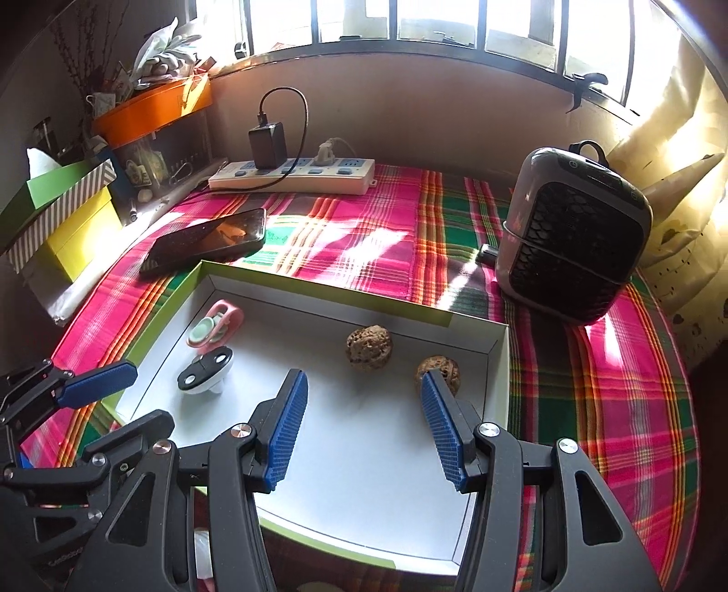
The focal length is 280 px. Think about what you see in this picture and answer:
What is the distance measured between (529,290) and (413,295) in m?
0.096

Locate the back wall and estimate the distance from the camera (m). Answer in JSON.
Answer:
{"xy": [432, 119], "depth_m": 0.370}

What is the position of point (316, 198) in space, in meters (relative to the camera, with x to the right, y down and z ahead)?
(-0.057, -0.133, 0.329)

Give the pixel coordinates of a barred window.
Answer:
(436,22)

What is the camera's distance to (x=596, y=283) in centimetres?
15.4

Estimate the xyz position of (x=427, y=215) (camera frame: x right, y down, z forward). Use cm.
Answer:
(7.5, -10.4, 30.7)

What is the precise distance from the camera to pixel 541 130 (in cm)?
31.4

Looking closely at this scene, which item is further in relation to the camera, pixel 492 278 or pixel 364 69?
pixel 364 69

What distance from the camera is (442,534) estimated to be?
0.110m

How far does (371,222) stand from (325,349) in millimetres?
160

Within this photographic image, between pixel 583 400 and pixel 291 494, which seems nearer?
pixel 291 494

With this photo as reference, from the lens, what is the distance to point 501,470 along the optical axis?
0.188 feet

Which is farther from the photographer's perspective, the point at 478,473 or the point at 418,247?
the point at 418,247

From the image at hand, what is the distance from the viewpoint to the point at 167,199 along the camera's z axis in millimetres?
397

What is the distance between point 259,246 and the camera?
0.265 metres

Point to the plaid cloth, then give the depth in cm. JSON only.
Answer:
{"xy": [364, 237], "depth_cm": 27.4}

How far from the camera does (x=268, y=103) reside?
411 mm

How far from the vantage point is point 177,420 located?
0.152 m

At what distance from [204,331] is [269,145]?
0.932 feet

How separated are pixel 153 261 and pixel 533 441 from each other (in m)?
0.392
